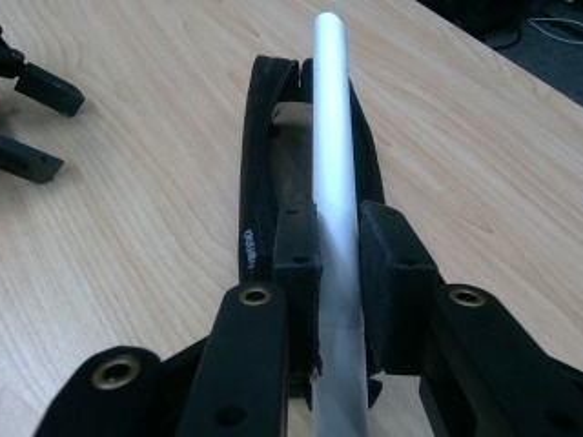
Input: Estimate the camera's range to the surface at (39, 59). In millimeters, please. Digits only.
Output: 339
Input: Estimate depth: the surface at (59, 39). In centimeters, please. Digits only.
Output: 35.7
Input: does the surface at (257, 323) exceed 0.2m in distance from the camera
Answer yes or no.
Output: no
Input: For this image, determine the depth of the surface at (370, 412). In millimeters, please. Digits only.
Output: 197
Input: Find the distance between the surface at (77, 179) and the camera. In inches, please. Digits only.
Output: 10.6
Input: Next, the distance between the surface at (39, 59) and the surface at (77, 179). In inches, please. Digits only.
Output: 5.8
